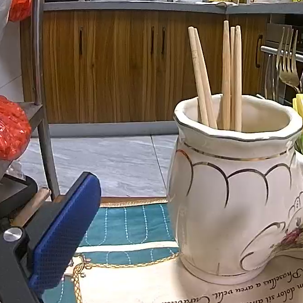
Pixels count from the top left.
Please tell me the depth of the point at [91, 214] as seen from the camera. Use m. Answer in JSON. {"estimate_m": 0.11}
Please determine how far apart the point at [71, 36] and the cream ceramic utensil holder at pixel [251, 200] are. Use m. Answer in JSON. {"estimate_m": 1.49}
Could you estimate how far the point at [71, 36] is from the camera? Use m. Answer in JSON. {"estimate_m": 1.41}
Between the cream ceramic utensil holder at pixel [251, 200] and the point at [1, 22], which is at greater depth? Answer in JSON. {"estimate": "point at [1, 22]"}
